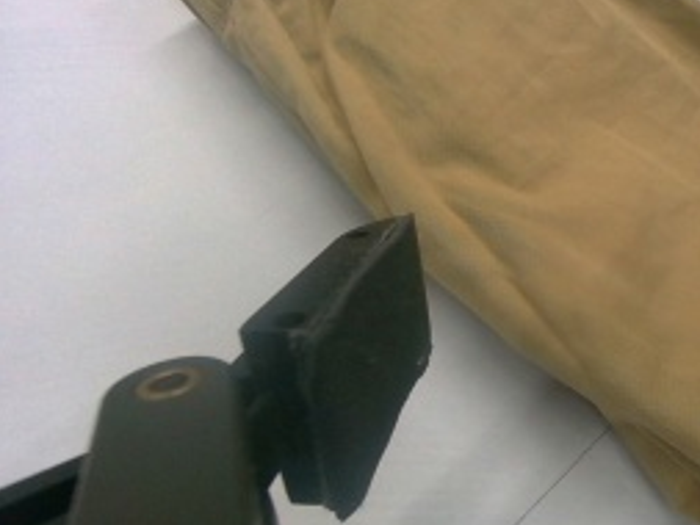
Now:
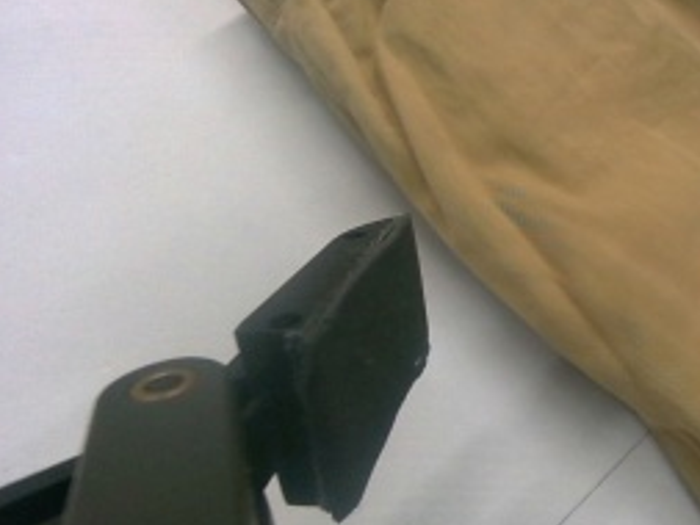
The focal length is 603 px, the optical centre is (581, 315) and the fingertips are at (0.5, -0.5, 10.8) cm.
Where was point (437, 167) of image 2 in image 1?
[386, 169]
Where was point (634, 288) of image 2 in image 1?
[587, 286]
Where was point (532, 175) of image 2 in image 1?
[483, 175]
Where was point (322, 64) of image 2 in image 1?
[270, 69]
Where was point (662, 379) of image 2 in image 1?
[617, 373]
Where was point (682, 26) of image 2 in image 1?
[637, 26]
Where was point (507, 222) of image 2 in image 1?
[459, 222]
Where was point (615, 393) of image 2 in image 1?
[573, 388]
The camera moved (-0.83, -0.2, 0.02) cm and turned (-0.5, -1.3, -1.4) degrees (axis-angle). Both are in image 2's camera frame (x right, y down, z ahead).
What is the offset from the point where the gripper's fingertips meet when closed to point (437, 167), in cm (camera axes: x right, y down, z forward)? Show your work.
Match in image 1: (386, 169)
Lens distortion: small
Corrected for the turn = (386, 169) rotated by (0.5, 1.3, 1.4) degrees = (404, 160)
Parallax in x = 404 - 437 = -33 px
Pixels from centre = 404 - 581 = -177 px
Depth = (focal length · move right - pixels from centre · move ahead) / parallax = (603 · (-0.83) - (-177) · 0.02) / (-33) = (-500.49 - (-3.54)) / (-33) = -496.95 / (-33) = 15.1 cm
Right of the camera = (x - centre x) · depth / focal length = (437 - 581) · 15.1 / 603 = -3.6 cm
Down from the camera = (y - centre y) · depth / focal length = (167 - 315) · 15.1 / 603 = -3.7 cm
Offset = (right, down, depth) - fingertips = (-3.6, -3.7, 15.1) - (0.5, -0.5, 10.8) = (-4.1, -3.2, 4.3) cm
Between the fingers? no
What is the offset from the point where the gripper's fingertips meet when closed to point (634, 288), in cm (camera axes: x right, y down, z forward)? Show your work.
Match in image 1: (587, 286)
Lens distortion: small
Corrected for the turn = (587, 286) rotated by (0.5, 1.3, 1.4) degrees = (601, 281)
Parallax in x = 601 - 634 = -33 px
Pixels from centre = 601 - 581 = 20 px
Depth = (focal length · move right - pixels from centre · move ahead) / parallax = (603 · (-0.83) - 20 · 0.02) / (-33) = (-500.49 - 0.4) / (-33) = -500.89 / (-33) = 15.2 cm
Right of the camera = (x - centre x) · depth / focal length = (634 - 581) · 15.2 / 603 = 1.3 cm
Down from the camera = (y - centre y) · depth / focal length = (288 - 315) · 15.2 / 603 = -0.7 cm
Offset = (right, down, depth) - fingertips = (1.3, -0.7, 15.2) - (0.5, -0.5, 10.8) = (0.8, -0.2, 4.4) cm
Between the fingers? no
